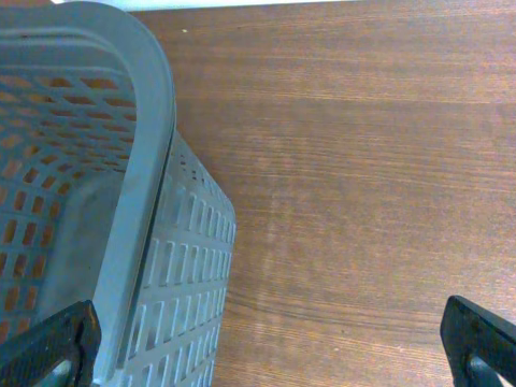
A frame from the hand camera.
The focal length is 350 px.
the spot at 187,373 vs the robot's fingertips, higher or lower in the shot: lower
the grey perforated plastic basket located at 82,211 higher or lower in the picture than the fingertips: higher
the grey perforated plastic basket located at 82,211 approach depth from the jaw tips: 32.5 centimeters
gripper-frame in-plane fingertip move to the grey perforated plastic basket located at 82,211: left: 25.0 centimeters, down: 14.7 centimeters
